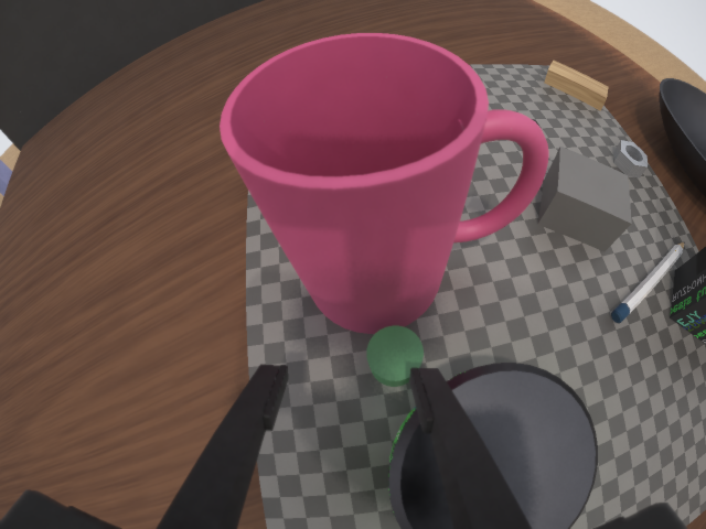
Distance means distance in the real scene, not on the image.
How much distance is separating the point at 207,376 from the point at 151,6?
20.74 inches

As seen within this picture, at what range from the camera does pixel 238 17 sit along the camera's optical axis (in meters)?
0.385

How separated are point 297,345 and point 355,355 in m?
0.029

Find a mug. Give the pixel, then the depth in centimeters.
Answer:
[363, 130], 13.2 centimeters

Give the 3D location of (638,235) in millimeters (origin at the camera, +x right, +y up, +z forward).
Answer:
(188, 19, 163)

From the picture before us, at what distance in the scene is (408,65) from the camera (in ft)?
0.319

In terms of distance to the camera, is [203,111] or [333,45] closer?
[333,45]

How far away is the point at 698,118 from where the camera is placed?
0.188 m

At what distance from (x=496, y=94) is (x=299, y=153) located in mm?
199

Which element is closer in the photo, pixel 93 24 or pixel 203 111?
pixel 203 111

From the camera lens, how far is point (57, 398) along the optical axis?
15.6 centimetres

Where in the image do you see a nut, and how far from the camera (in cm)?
(629, 163), 17.6 cm

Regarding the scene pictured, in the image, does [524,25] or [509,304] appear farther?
[524,25]

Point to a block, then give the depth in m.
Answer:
[585, 200], 0.143 m

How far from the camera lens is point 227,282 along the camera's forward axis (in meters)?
0.181

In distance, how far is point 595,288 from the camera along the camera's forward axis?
0.153 meters

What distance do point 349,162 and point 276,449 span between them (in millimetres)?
138

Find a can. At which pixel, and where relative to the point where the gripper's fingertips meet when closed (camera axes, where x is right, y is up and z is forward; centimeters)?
[520,441], offset (6.1, -2.6, -1.4)

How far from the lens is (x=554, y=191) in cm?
15.3

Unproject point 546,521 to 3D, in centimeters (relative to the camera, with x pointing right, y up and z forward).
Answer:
(7.0, -9.4, 8.1)

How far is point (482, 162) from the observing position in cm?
19.9

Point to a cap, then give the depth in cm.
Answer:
(394,355), 12.9 cm

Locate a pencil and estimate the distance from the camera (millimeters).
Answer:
[646,284], 141 millimeters
